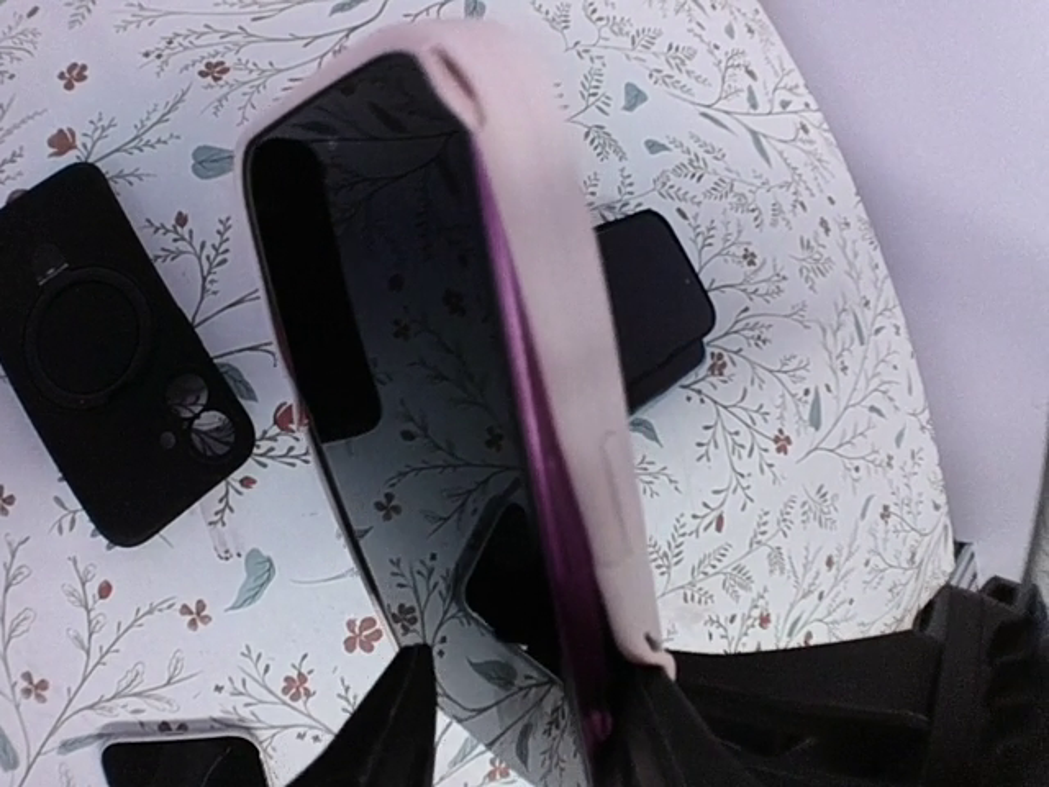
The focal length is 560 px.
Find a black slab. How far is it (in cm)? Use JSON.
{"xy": [656, 302], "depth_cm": 27.3}
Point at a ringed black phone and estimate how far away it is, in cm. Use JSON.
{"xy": [115, 394], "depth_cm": 16.9}
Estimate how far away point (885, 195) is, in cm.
46.9
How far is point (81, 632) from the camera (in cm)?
15.6
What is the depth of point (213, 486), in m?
0.183
